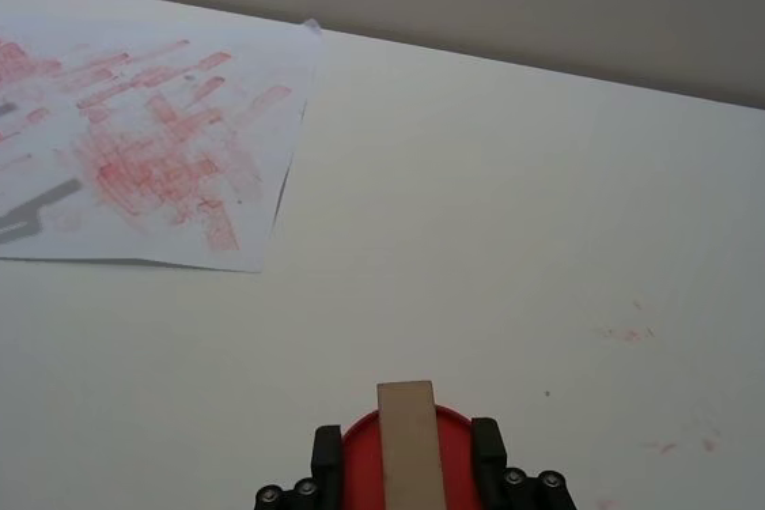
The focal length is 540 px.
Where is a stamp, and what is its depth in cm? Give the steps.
Position in the image: (409, 457)
Edges: (383, 465), (440, 461)
Size in pixels = sqrt((440 - 383)^2 + (465 - 461)^2) = 57 px
True size ≈ 1.6 cm
Depth = focal length * true size / size in pixels = 540 * 1.6 / 57 = 15.2 cm
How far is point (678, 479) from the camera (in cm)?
19.6
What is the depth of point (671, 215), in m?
0.26
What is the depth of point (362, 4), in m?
0.34
